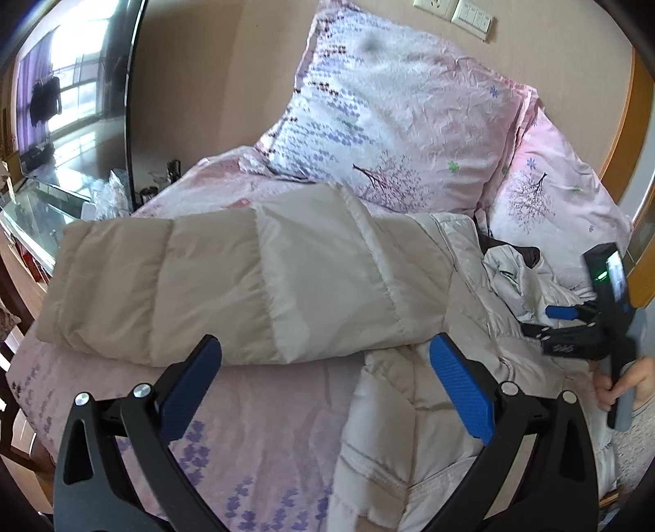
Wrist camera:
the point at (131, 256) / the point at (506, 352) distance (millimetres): 374
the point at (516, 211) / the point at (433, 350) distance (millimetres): 486
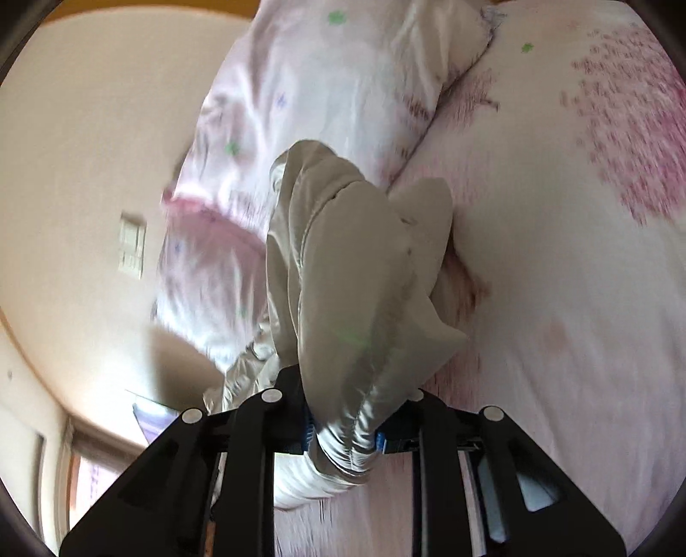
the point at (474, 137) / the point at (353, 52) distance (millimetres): 170
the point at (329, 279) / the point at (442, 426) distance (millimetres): 56
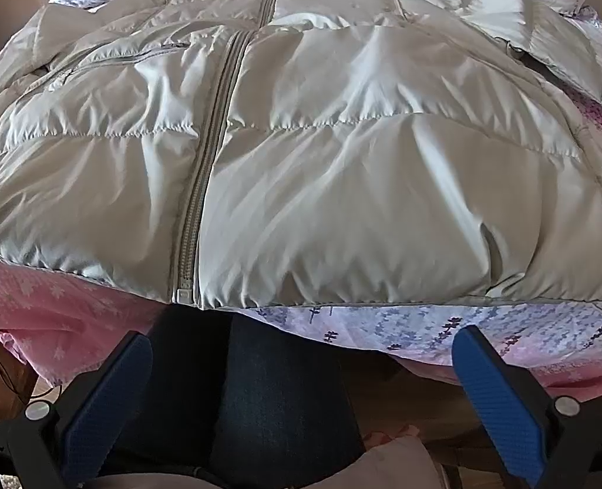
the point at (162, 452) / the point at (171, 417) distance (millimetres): 44
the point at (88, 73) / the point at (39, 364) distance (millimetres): 506
